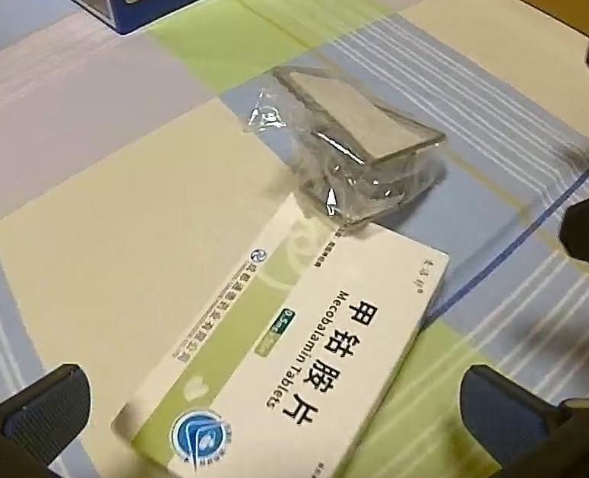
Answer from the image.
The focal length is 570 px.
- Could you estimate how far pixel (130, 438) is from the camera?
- 16.9 centimeters
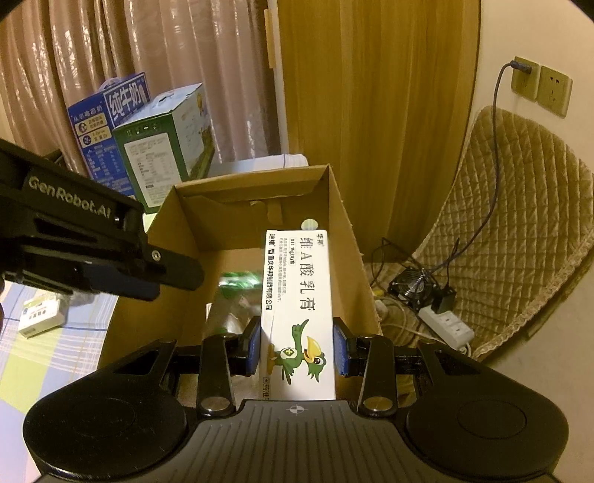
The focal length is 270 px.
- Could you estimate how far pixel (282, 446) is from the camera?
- 4.5 centimeters
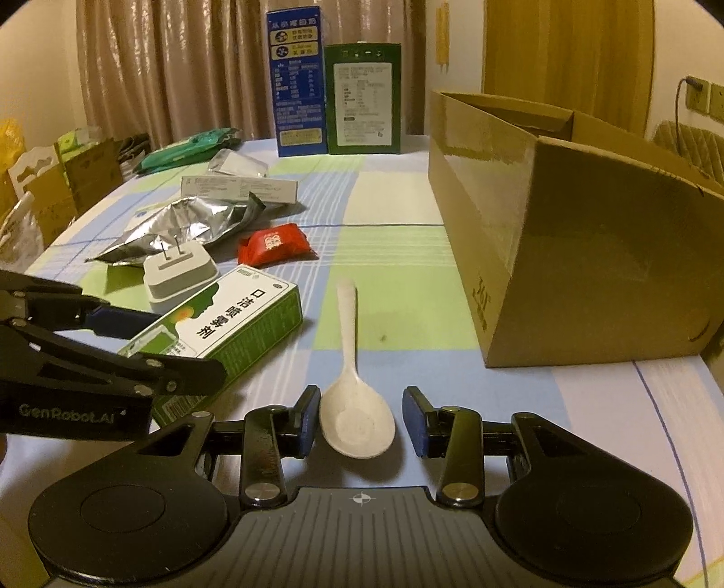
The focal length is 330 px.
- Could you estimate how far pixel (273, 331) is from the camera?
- 20.0 centimeters
